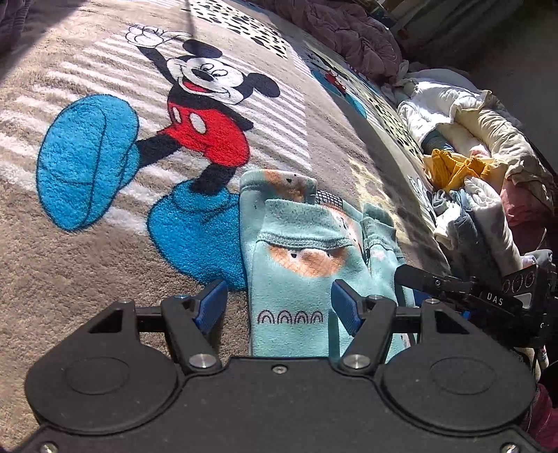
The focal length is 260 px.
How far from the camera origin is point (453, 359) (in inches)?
1.99

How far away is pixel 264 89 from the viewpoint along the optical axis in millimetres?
324

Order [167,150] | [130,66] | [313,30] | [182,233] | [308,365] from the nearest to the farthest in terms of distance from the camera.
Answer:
[308,365] → [182,233] → [167,150] → [130,66] → [313,30]

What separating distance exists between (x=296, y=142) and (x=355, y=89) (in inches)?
23.90

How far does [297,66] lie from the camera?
1.661 feet

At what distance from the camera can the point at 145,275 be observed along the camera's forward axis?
127 millimetres

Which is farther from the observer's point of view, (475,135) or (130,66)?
(475,135)

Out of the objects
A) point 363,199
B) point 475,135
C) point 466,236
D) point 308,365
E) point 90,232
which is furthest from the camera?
point 475,135

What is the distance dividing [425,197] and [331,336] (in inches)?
20.44

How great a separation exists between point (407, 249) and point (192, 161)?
302 millimetres

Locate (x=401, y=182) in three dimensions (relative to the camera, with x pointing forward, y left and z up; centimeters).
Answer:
(47.5, -24.3, 8.4)

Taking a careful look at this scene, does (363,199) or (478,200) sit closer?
(363,199)

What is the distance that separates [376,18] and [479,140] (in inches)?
41.54

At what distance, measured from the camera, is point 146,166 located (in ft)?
0.53

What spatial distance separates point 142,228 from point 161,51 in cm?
25.1

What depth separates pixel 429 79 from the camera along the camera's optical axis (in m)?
0.97

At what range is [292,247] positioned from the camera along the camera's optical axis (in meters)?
0.16

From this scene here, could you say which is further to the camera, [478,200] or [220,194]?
[478,200]

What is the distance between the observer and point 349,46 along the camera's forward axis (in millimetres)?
1044

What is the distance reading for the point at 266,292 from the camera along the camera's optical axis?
0.471 ft

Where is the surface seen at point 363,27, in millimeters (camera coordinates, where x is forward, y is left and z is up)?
(1056, -454, 1069)

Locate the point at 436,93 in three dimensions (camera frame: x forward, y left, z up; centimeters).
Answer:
(86.2, -66.6, 55.7)

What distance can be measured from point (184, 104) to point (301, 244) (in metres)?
0.17
